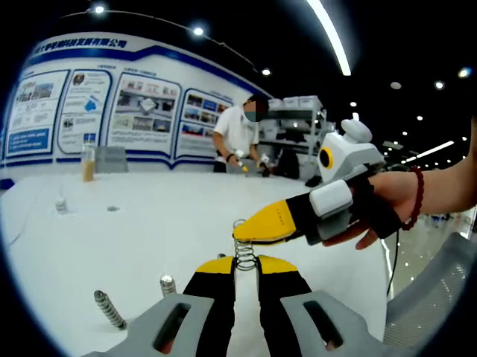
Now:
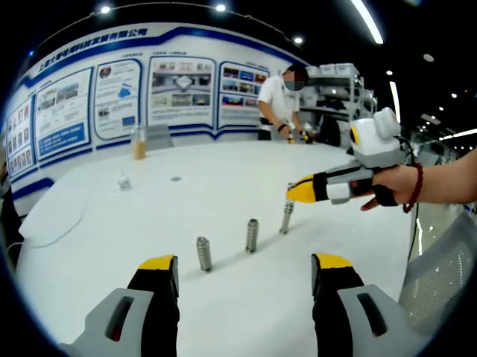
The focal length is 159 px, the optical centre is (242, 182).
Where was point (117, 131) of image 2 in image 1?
[77, 146]
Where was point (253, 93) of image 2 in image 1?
[213, 124]
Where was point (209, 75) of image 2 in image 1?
[173, 101]
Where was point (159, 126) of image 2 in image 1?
[116, 148]
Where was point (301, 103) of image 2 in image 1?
[261, 135]
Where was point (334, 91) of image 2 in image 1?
[295, 124]
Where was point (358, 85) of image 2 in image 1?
[321, 118]
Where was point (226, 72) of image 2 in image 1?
[190, 99]
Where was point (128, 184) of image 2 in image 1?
[65, 207]
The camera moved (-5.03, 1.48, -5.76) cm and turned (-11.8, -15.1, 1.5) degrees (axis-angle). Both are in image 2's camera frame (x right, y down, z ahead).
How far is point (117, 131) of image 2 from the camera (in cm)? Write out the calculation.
Match in image 1: (77, 146)
Lens distortion: too large to triangulate
Estimated depth ~ 148.0 cm
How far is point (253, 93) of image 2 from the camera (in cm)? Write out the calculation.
Match in image 1: (213, 124)
Lens distortion: too large to triangulate
Estimated depth ~ 233.9 cm
